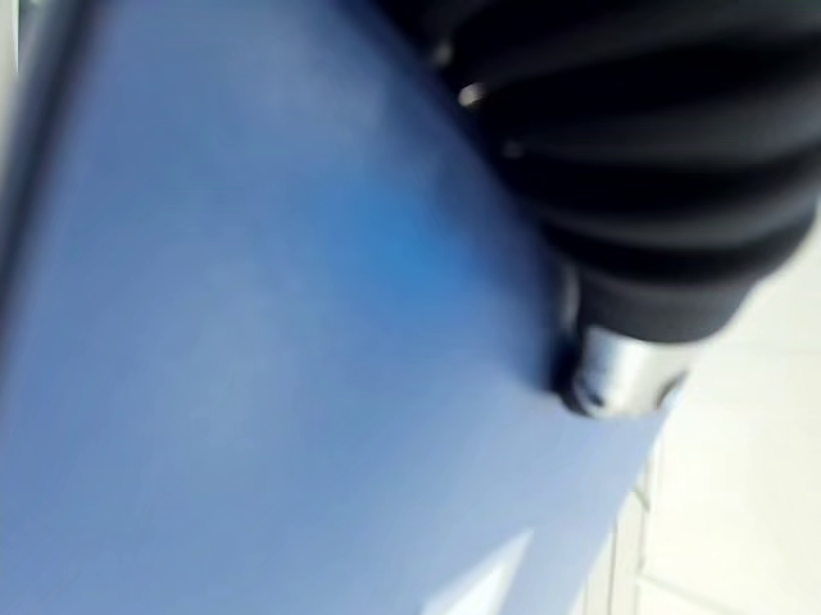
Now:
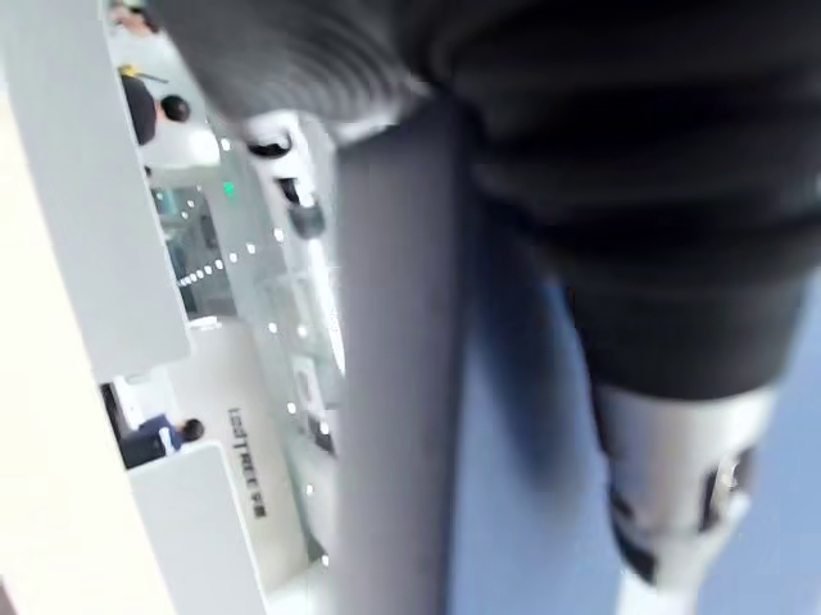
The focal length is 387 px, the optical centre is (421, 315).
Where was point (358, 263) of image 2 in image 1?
moved
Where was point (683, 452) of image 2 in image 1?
moved
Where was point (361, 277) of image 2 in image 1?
moved
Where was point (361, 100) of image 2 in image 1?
moved
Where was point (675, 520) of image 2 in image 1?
moved
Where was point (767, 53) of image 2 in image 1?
on the gripper
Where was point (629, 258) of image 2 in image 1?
on the gripper
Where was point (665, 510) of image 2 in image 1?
moved
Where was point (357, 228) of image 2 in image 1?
moved
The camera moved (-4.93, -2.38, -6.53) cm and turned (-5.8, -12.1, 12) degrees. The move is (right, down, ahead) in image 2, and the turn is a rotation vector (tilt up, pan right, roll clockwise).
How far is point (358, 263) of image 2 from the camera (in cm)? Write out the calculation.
Match in image 1: it moved, so can't triangulate
Depth by eye ≈ 7.9 cm
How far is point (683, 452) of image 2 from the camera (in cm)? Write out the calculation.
Match in image 1: it moved, so can't triangulate
Depth by eye ≈ 6.4 cm
